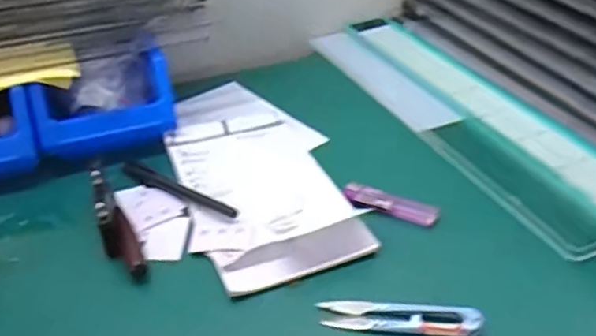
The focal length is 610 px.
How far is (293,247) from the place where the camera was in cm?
44.0

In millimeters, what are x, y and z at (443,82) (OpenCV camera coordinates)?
(152, -90, 642)

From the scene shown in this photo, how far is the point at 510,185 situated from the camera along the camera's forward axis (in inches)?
19.59

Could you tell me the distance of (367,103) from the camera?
62.2 cm

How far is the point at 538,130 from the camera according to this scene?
22.16 inches

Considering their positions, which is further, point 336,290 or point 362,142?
point 362,142

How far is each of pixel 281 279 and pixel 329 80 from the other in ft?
1.005

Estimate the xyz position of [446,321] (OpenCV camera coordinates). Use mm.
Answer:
(94, 97, 388)

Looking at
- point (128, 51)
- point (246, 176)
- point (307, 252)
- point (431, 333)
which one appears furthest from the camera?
point (128, 51)

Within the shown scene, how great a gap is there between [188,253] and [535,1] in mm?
393

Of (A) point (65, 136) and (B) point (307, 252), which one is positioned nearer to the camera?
(B) point (307, 252)

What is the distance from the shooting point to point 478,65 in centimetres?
65.5

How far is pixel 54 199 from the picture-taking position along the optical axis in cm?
53.6

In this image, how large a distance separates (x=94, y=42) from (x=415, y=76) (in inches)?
13.09

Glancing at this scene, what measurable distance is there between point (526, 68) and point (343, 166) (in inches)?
8.85

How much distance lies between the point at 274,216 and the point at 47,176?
209 millimetres

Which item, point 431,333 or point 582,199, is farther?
point 582,199

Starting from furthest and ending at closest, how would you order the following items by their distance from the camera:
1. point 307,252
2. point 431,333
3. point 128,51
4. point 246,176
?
point 128,51 → point 246,176 → point 307,252 → point 431,333

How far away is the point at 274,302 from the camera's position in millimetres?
432

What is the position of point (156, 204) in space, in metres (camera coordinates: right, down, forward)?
(-0.116, 0.030, 0.502)

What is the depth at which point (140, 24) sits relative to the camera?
601 millimetres

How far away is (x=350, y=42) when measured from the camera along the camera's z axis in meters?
0.747

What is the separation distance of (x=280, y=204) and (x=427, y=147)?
155 millimetres
